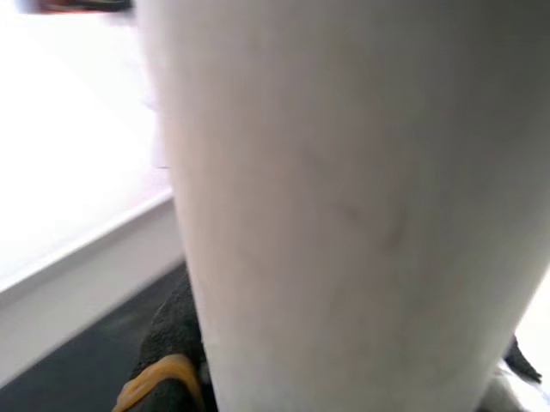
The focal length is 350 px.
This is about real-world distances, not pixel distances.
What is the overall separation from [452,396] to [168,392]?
5.1 cm

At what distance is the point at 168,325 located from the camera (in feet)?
0.229

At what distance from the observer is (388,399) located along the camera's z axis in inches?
2.38

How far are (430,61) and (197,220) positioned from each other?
4.2 centimetres

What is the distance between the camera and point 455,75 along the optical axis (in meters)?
0.040

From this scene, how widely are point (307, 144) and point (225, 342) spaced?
40 millimetres

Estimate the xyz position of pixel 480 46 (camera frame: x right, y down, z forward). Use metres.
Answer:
(0.024, -0.018, 0.040)

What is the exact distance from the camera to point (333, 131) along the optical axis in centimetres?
4.5

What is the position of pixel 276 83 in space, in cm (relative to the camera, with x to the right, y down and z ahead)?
(0.0, -1.5, 4.5)

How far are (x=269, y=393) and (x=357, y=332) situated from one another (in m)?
0.022

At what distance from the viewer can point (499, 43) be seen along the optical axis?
0.039 metres

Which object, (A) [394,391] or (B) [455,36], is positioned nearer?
(B) [455,36]

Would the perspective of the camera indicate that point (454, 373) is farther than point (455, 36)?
Yes

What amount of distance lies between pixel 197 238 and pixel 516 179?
49 mm

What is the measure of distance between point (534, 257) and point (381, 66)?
1.47 inches

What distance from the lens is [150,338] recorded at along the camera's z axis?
0.223 feet

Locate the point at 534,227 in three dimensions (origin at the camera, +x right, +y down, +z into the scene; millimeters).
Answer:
(36, 4, 48)

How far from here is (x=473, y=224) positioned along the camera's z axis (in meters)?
0.046

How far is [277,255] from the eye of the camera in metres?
0.052

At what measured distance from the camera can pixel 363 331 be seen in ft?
0.177
